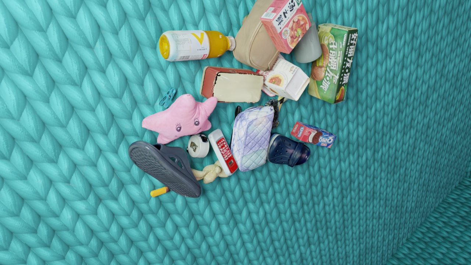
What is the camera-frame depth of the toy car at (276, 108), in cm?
108.1
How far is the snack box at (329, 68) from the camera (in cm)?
109.8
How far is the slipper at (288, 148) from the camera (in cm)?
118.1
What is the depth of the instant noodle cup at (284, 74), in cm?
98.1
